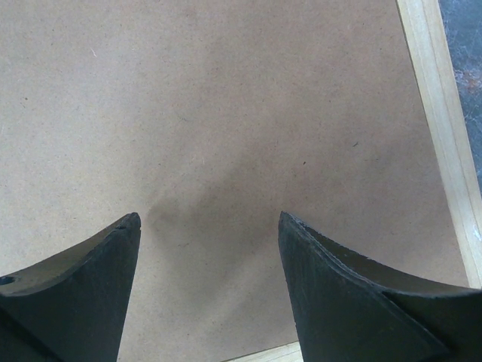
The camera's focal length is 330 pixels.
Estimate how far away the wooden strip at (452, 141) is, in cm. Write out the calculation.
True size: about 1.6 cm
Endpoints: (433, 146), (467, 138)
Size in pixels = sqrt((467 - 433)^2 + (146 - 138)^2) = 35 px
Distance from the camera = focal length * true size / size in pixels = 330 * 1.6 / 35 = 15.1 cm
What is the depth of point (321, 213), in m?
0.17
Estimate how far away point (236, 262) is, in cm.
17.1
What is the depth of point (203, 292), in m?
0.17
